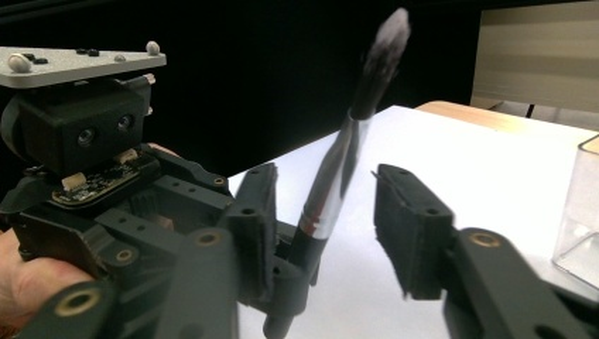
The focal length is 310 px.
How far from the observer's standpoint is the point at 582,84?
3.879ft

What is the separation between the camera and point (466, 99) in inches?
49.83

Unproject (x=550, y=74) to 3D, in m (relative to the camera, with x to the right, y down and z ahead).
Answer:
(1.037, -0.391, 1.257)

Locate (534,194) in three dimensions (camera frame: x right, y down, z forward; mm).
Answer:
(230, 25, 297)

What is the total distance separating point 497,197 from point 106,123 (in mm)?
334

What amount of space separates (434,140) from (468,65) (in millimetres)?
971

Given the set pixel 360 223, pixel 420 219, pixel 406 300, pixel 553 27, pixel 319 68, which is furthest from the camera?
pixel 553 27

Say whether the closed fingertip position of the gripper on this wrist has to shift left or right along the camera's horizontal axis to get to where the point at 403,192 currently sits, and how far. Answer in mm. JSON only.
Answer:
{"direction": "right", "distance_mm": 19}

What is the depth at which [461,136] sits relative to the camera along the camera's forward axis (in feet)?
1.38

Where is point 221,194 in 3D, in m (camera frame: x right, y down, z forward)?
(-0.040, 0.013, 0.160)

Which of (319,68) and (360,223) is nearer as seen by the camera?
(360,223)

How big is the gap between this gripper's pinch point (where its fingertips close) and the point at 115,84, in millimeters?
102

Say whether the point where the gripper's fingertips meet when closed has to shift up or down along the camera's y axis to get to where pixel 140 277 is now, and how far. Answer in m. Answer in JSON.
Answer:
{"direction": "down", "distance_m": 0.031}

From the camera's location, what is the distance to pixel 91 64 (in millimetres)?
119

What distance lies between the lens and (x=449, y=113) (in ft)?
1.78

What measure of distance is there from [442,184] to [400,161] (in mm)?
71

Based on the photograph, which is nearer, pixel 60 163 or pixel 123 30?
pixel 60 163

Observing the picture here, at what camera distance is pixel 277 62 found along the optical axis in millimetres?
842

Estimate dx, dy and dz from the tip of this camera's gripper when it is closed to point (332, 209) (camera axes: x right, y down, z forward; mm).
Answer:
(2, 6, -14)

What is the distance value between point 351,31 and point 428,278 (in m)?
1.00

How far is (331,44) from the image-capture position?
92.5 centimetres

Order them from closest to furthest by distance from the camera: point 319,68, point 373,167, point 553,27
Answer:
point 373,167 → point 319,68 → point 553,27

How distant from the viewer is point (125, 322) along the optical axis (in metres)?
0.06

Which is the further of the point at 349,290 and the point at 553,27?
the point at 553,27

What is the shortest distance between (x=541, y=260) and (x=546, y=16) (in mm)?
1388

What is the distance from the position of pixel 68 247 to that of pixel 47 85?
6.1cm

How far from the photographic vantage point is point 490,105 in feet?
6.29
